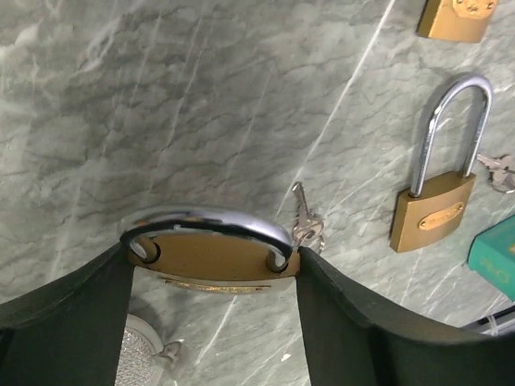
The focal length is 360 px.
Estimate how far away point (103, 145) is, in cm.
14.4
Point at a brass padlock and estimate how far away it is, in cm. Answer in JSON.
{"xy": [430, 207], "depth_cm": 22.9}
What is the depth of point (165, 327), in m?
0.216
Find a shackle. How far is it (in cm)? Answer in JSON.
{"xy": [477, 81], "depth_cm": 19.4}
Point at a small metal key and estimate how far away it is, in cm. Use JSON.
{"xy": [308, 230], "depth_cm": 21.8}
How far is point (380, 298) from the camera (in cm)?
9.1
